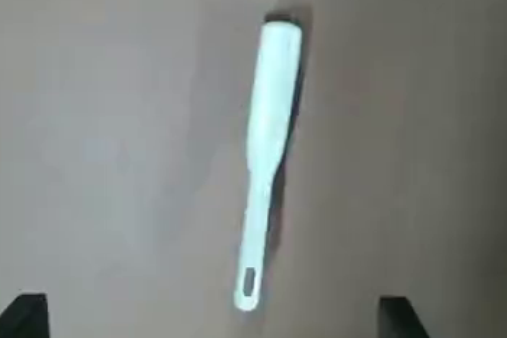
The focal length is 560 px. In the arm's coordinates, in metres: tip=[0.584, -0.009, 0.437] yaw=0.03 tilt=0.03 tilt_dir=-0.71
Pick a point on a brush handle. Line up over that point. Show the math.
Brush handle: pixel (252, 253)
Going straight down, the gripper lands at: (235, 110)
Offset right in the image ≈ 0.014 m
Offset up in the image ≈ -0.128 m
Image right, in the arm's axes = (cos(yaw), sin(yaw)) = (cos(0.03), sin(0.03)) = (1.000, 0.030)
Image up, in the arm's axes = (-sin(yaw), cos(yaw)) = (-0.030, 1.000)
Move = offset right × image right + offset up × image up = 0.014 × (1.000, 0.030) + (-0.128) × (-0.030, 1.000) = (0.018, -0.128) m
Target = tip + move = (0.584, -0.009) + (0.018, -0.128) = (0.602, -0.137) m
Length of the move = √(0.018² + (-0.128)²) = 0.129 m
Lined up before the move (within 0.02 m)? 0.129 ≥ 0.02, so no
